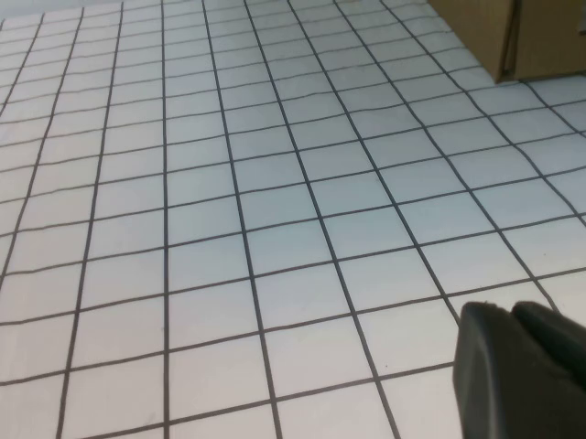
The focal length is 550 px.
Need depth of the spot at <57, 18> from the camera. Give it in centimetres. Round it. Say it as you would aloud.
Sixty-six centimetres.
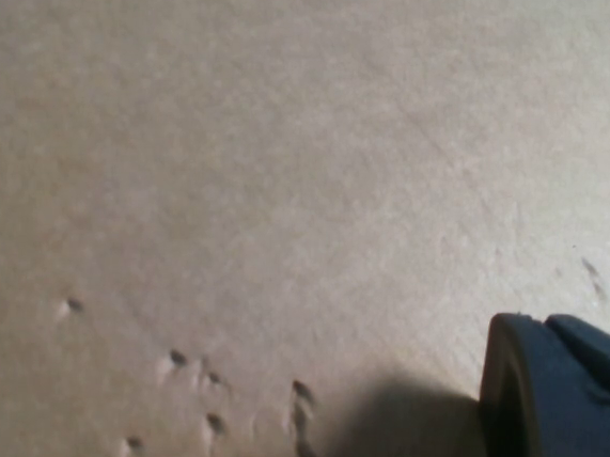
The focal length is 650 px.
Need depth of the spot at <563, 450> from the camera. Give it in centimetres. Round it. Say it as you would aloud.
Seven centimetres.
